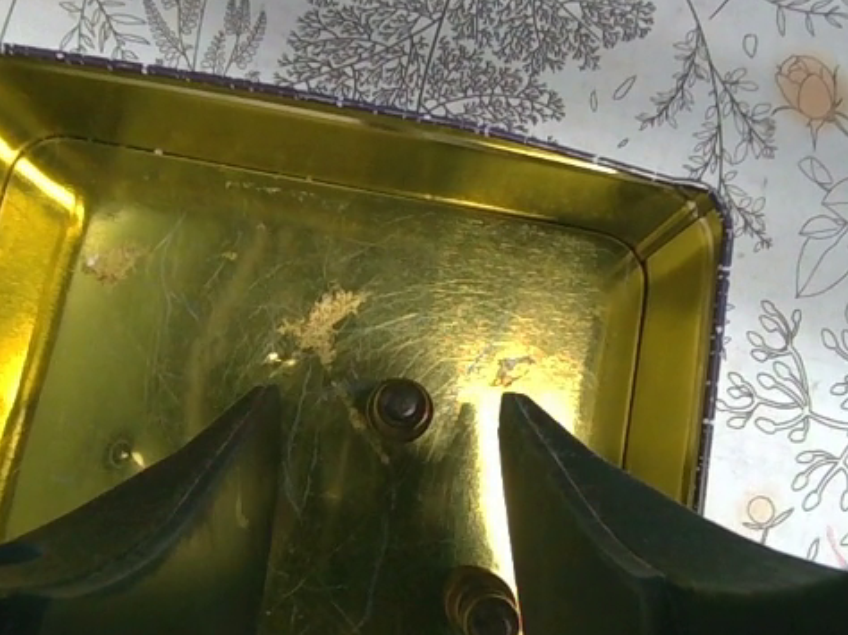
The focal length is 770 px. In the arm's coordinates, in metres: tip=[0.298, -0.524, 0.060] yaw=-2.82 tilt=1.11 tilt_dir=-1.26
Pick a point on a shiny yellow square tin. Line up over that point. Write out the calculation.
Shiny yellow square tin: pixel (145, 242)
Going straight down, the gripper lands at: (392, 422)
Error right in the picture: about -0.064 m
Error up in the picture: about 0.046 m
Picture right, in the arm's axes = (cos(yaw), sin(yaw)) = (cos(-2.82), sin(-2.82)) = (-0.949, -0.316)
Picture up, in the arm's axes = (-sin(yaw), cos(yaw)) = (0.316, -0.949)
Move = error right * picture right + error up * picture up = -0.064 * (-0.949, -0.316) + 0.046 * (0.316, -0.949) = (0.075, -0.023) m
New position = tip + move = (0.298, -0.524) + (0.075, -0.023) = (0.373, -0.547) m
Length of the move = sqrt(0.075^2 + (-0.023)^2) = 0.078 m
Already lined up (within 0.02 m)? 0.078 >= 0.02, so no
